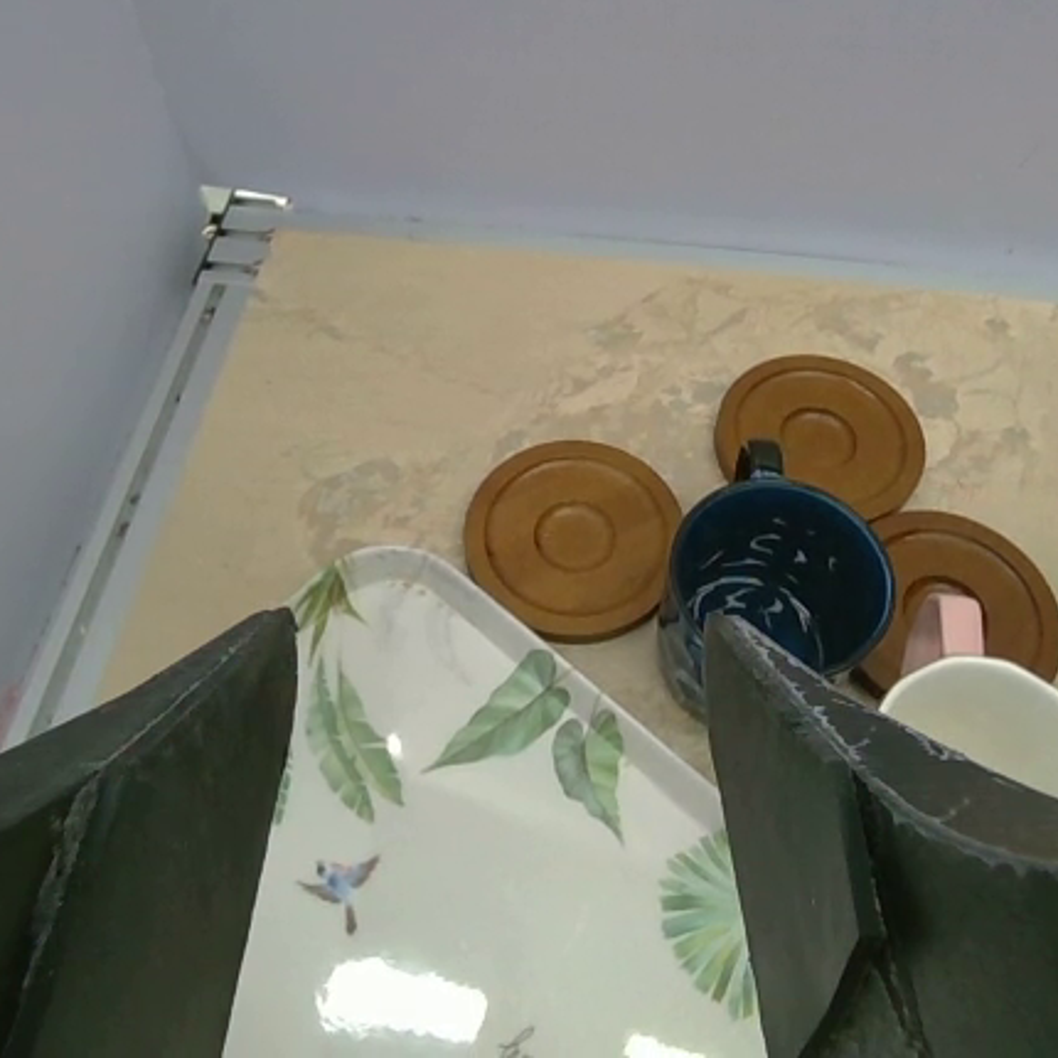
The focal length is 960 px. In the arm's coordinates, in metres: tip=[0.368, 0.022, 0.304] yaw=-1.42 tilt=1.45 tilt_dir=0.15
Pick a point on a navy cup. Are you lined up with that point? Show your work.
Navy cup: pixel (771, 552)
Going straight down, the gripper lands at: (528, 939)
Error right in the picture ≈ 0.106 m
Error up in the picture ≈ 0.147 m
Picture right, in the arm's axes = (cos(yaw), sin(yaw)) = (cos(-1.42), sin(-1.42)) = (0.150, -0.989)
Picture up, in the arm's axes = (-sin(yaw), cos(yaw)) = (0.989, 0.150)
Move = error right * picture right + error up * picture up = 0.106 * (0.150, -0.989) + 0.147 * (0.989, 0.150) = (0.161, -0.083) m
Goal = tip + move = (0.368, 0.022) + (0.161, -0.083) = (0.529, -0.061) m
Length of the move = sqrt(0.161^2 + (-0.083)^2) = 0.181 m
Lined up (within 0.02 m)? 0.181 >= 0.02, so no
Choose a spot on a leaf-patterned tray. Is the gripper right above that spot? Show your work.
Leaf-patterned tray: pixel (498, 879)
Going straight down, the gripper lands at: (528, 939)
Error right in the picture ≈ -0.013 m
Error up in the picture ≈ 0.022 m
Picture right, in the arm's axes = (cos(yaw), sin(yaw)) = (cos(-1.42), sin(-1.42)) = (0.150, -0.989)
Picture up, in the arm's axes = (-sin(yaw), cos(yaw)) = (0.989, 0.150)
Move = error right * picture right + error up * picture up = -0.013 * (0.150, -0.989) + 0.022 * (0.989, 0.150) = (0.020, 0.016) m
Goal = tip + move = (0.368, 0.022) + (0.020, 0.016) = (0.388, 0.038) m
Length of the move = sqrt(0.020^2 + 0.016^2) = 0.026 m
Lined up (within 0.02 m)? 0.026 >= 0.02, so no
